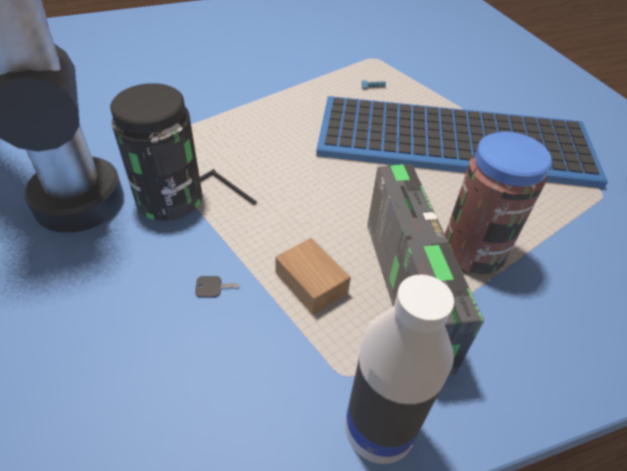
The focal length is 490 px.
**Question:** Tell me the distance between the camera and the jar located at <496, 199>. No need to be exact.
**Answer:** roughly 0.44 m

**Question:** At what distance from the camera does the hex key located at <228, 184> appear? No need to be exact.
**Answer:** roughly 0.59 m

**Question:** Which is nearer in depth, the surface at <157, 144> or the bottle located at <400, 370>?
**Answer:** the bottle located at <400, 370>

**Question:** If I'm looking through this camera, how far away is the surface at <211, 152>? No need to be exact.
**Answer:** roughly 0.64 m

